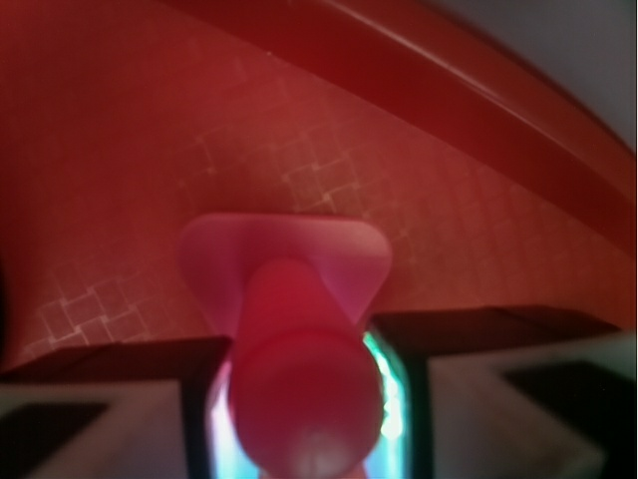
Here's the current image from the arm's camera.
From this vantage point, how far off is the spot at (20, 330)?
2.8 in

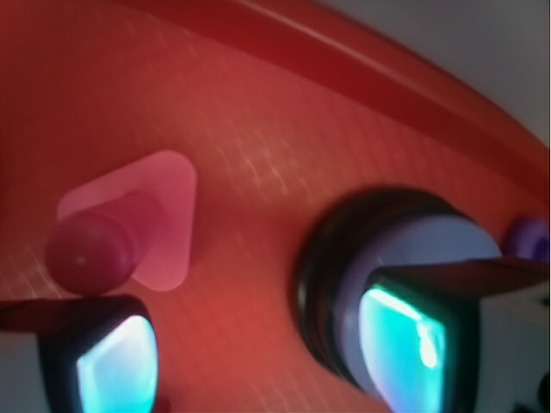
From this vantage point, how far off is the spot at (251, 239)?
4.3 in

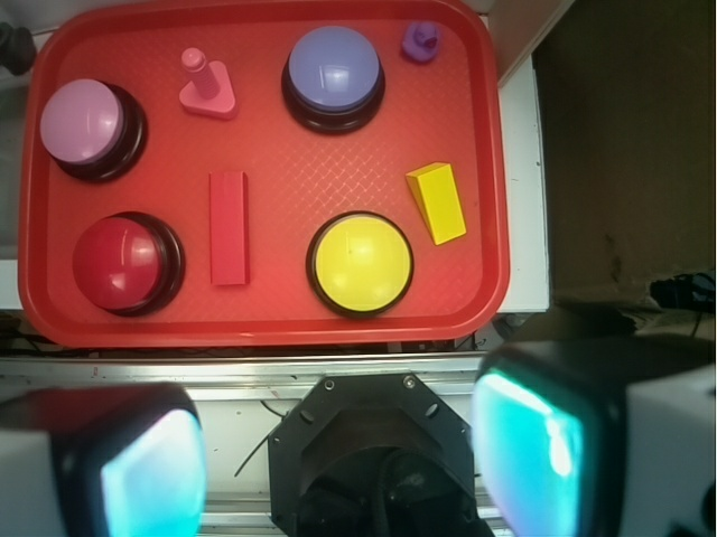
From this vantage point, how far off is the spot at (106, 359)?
11.4 in

